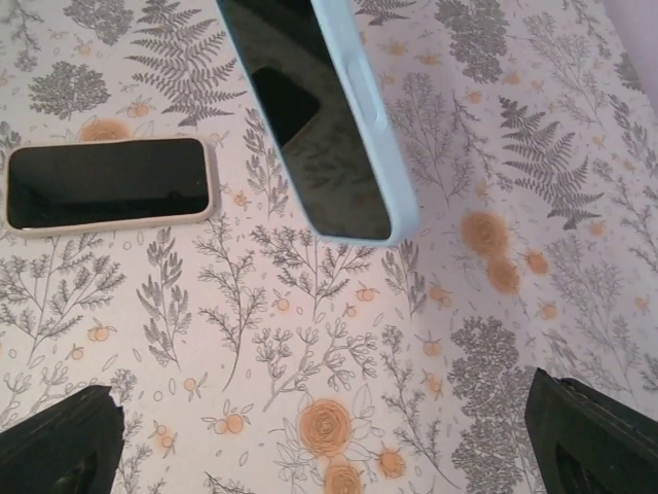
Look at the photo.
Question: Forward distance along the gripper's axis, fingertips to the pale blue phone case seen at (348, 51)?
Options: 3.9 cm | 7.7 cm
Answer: 7.7 cm

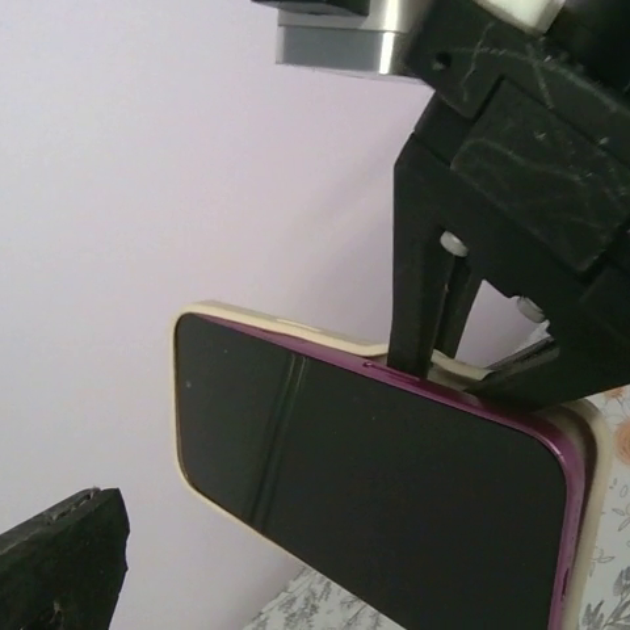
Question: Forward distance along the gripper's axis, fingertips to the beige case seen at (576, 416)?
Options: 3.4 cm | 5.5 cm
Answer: 3.4 cm

